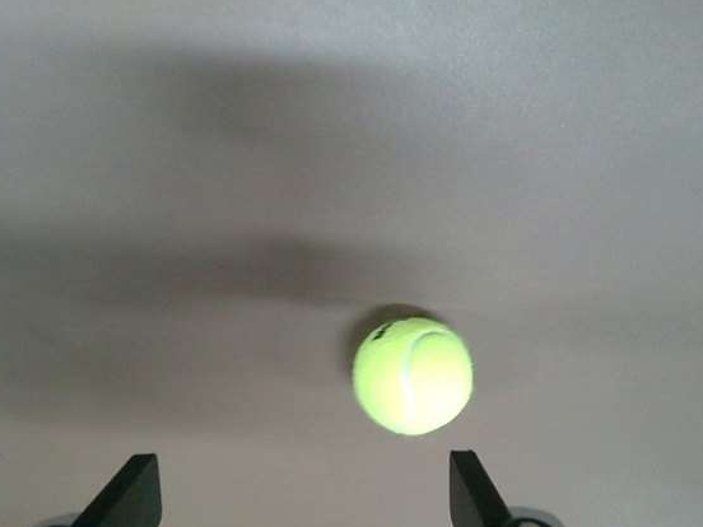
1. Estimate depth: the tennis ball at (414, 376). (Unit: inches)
9.9 in
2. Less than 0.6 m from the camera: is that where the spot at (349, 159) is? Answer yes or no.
yes
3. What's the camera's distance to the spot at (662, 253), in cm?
29.0 cm
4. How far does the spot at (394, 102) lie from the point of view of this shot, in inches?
10.1 in
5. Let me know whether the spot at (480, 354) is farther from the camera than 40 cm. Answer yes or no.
no
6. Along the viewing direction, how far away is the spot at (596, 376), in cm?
32.1 cm
